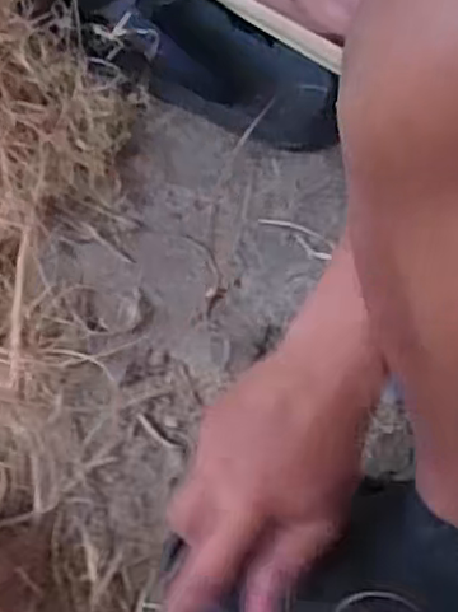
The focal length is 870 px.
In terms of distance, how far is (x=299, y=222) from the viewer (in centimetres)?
72.1

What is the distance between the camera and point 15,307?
2.134 ft

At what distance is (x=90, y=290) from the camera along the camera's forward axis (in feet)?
2.172

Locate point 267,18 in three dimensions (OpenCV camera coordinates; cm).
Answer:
(3.6, -25.6, 75.0)

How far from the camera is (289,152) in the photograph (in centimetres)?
73.4

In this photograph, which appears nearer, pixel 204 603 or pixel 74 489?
pixel 204 603

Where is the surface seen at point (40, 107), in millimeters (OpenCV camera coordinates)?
(-155, -161, 689)

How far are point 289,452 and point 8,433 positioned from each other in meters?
0.237

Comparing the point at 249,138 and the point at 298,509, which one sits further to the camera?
the point at 249,138

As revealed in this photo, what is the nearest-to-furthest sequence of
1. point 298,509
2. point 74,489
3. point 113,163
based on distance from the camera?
point 298,509
point 74,489
point 113,163

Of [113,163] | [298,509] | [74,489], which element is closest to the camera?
[298,509]

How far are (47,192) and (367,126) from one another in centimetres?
43.5

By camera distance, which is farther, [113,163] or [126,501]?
[113,163]

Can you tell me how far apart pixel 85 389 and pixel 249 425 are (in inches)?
7.59

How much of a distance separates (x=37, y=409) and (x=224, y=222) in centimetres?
21.0

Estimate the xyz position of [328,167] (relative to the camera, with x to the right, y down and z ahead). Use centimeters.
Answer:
(8.5, -11.9, 73.8)

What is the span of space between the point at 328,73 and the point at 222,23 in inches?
4.09

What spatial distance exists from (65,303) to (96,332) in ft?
0.104

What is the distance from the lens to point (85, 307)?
659mm

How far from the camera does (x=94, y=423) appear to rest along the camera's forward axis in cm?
64.7

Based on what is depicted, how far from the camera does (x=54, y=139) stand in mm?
687

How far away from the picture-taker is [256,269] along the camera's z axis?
702 mm

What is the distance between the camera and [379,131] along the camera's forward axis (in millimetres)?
262
